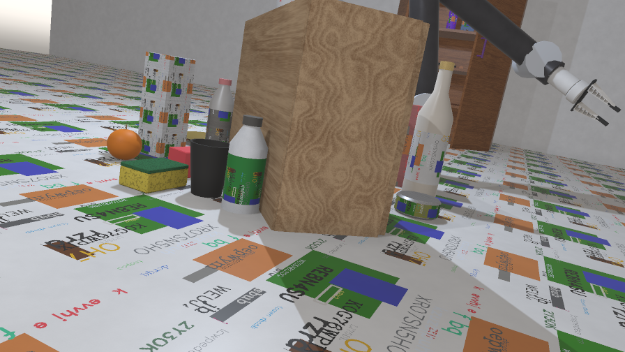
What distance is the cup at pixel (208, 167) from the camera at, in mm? 734
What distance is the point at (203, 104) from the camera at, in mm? 2405
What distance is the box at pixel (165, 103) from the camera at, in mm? 955
